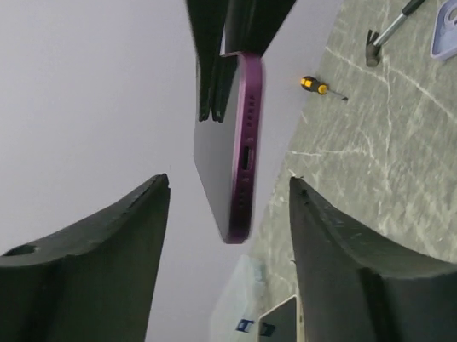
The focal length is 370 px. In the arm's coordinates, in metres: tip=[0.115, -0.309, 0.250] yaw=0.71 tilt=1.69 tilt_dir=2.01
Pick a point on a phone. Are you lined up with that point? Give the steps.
Phone: at (228, 206)
Spot straight below the gripper: (229, 183)
Gap right in the image ~ 0.006 m
Gap up in the image ~ -0.021 m
Image right, in the arm's axes = (cos(yaw), sin(yaw)) = (cos(0.71), sin(0.71)) = (0.758, 0.652)
Image up, in the arm's axes = (-sin(yaw), cos(yaw)) = (-0.652, 0.758)
Move = gap right * image right + gap up * image up = 0.006 * (0.758, 0.652) + (-0.021) * (-0.652, 0.758) = (0.018, -0.012) m
New position = tip + move = (0.115, -0.309) + (0.018, -0.012) = (0.133, -0.321) m
Length of the move = sqrt(0.018**2 + (-0.012)**2) = 0.022 m
Lined up (within 0.02 m)? 0.022 >= 0.02, so no
